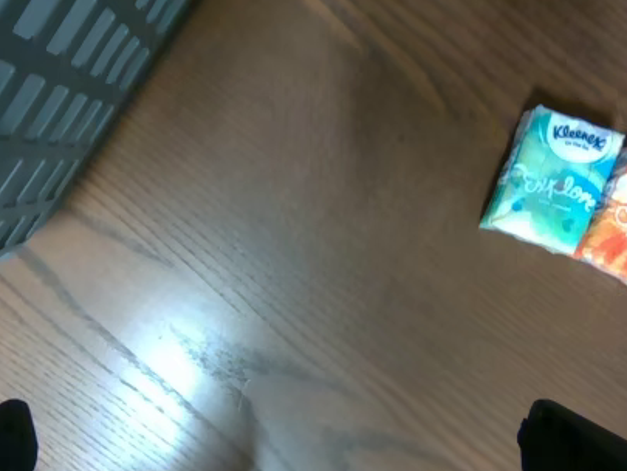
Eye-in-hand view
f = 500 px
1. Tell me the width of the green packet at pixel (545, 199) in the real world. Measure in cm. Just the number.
5.4
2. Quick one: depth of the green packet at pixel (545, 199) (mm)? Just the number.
284
